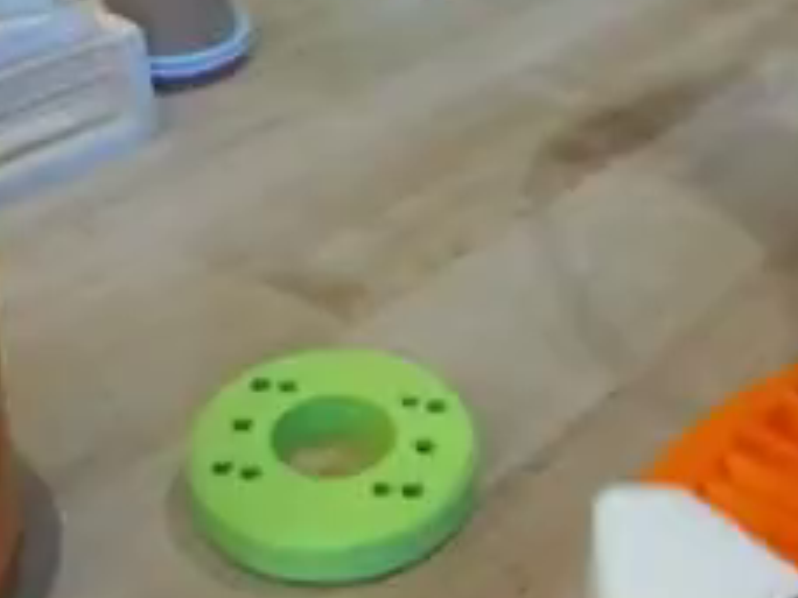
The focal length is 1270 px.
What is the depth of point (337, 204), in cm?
53.0
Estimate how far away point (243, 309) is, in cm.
47.1
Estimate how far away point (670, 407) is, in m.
0.437
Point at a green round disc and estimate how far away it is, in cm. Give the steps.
Position in the image: (337, 442)
Endpoints: (190, 466), (477, 466)
Size in the image = 477 − 190 = 287 px
Real size ≈ 8.5 cm
Depth = focal length × real size / size in the image = 1270 × 8.5 / 287 = 37.6 cm
